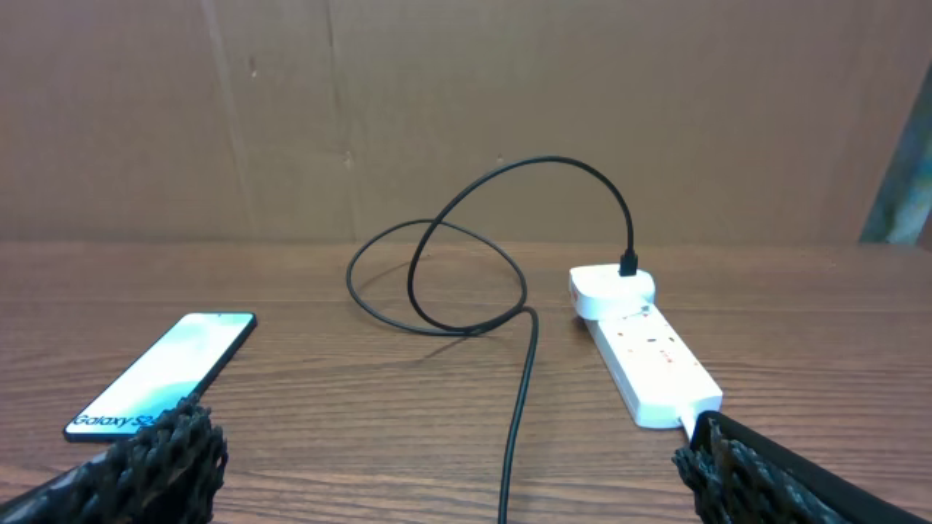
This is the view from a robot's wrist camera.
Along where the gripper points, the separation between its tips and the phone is 24.3 centimeters.
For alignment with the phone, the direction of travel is left.
